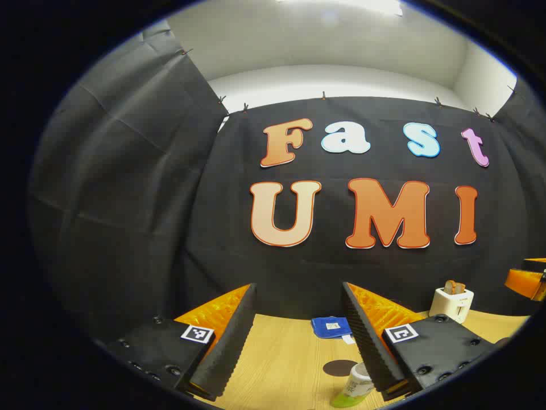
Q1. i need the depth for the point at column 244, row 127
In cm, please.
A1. 103.6 cm

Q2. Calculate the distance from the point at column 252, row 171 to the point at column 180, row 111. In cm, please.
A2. 61.0 cm

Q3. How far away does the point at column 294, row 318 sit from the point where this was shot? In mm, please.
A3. 620 mm

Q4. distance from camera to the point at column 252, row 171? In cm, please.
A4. 88.8 cm

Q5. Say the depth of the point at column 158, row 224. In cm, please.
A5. 67.0 cm

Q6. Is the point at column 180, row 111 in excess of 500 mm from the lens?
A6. yes

